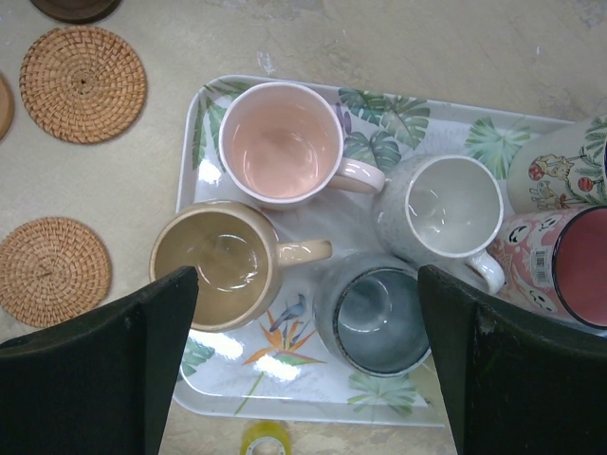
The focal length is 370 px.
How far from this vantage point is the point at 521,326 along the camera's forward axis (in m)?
0.084

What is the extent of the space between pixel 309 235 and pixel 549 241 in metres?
0.192

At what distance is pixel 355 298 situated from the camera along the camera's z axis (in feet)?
1.132

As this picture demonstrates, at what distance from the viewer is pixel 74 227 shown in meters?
0.332

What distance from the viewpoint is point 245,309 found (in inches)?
10.52

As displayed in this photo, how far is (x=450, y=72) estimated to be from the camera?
37.6 centimetres

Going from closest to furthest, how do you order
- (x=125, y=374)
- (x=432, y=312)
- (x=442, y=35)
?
1. (x=125, y=374)
2. (x=432, y=312)
3. (x=442, y=35)

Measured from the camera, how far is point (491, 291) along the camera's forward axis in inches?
11.46

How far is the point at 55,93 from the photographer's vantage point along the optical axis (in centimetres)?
33.1

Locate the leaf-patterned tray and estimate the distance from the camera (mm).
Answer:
(285,404), 346 mm

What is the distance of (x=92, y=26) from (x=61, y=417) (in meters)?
0.380

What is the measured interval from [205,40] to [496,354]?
0.366 metres

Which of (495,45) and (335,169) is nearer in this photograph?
(335,169)

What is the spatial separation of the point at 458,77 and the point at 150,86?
30.3 centimetres

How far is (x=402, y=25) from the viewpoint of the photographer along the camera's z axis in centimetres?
37.1

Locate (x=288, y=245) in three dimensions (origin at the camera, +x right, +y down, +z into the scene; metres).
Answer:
(-0.015, 0.010, 0.272)

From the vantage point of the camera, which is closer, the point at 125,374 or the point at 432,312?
the point at 125,374

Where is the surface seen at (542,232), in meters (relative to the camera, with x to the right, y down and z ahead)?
(0.169, 0.000, 0.268)
